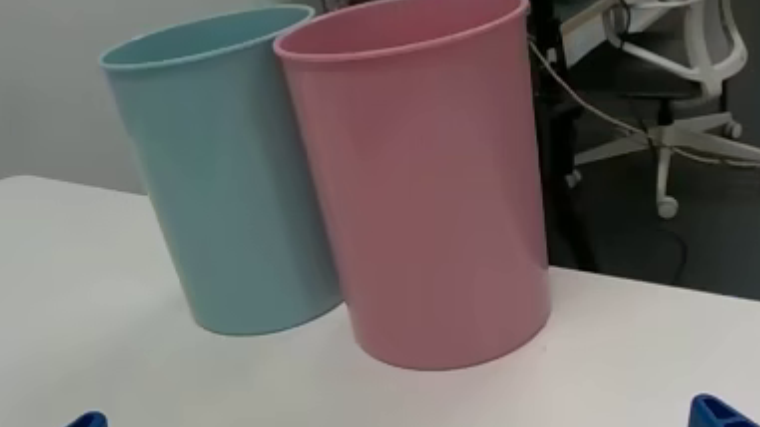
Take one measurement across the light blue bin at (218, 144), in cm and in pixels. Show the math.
Actual size: about 26.3 cm
Edge pixels: (203, 21), (260, 331)
Size in the image = sqrt((260 - 203)^2 + (331 - 21)^2) = 315 px
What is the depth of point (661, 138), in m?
2.568
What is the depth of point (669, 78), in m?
2.308
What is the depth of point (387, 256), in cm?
49.7
